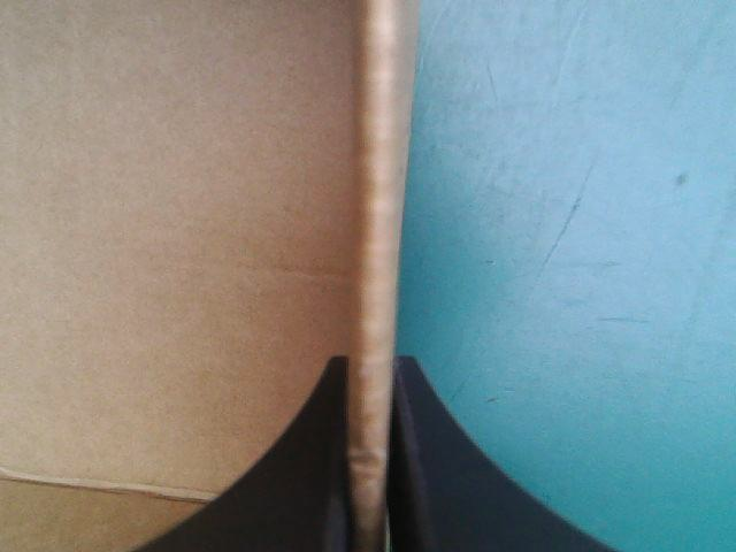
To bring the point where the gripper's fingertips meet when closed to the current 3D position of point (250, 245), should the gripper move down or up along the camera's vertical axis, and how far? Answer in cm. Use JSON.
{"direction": "up", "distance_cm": 3.3}

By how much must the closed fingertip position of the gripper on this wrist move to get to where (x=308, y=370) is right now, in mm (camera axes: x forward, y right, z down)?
(60, -20, 7)

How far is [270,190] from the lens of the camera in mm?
170

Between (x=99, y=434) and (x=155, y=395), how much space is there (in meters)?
0.026

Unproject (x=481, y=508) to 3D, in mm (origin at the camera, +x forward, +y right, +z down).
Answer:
(69, 14, 31)

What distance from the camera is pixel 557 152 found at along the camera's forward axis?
0.688ft

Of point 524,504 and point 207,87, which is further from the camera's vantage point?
point 207,87

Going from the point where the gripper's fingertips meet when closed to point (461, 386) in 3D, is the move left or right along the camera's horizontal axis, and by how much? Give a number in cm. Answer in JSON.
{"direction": "right", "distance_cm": 3.7}

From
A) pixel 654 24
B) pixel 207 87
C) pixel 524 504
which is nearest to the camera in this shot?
pixel 524 504

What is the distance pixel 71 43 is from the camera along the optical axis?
0.550 ft

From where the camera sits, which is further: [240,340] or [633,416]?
[633,416]

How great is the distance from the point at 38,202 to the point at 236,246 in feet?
0.211

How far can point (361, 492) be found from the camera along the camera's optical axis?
9.5 cm

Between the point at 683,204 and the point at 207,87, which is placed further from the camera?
the point at 683,204

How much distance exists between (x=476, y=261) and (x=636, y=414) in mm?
88

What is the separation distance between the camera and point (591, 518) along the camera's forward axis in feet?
0.768

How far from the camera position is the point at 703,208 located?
20.9 centimetres

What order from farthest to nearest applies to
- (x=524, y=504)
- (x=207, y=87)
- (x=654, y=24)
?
(x=654, y=24)
(x=207, y=87)
(x=524, y=504)

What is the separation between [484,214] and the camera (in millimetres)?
217

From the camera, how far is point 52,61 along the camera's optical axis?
0.169 metres

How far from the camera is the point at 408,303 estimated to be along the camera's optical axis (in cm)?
22.5

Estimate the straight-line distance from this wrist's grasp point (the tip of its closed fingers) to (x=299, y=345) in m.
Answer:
0.062

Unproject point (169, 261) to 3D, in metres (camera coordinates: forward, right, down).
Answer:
(0.179, -0.062, 0.004)

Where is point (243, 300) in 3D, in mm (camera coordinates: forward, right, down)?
(179, -39, 16)

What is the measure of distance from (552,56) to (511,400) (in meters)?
0.132

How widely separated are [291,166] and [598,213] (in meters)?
0.118

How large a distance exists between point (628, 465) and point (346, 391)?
17.9 cm
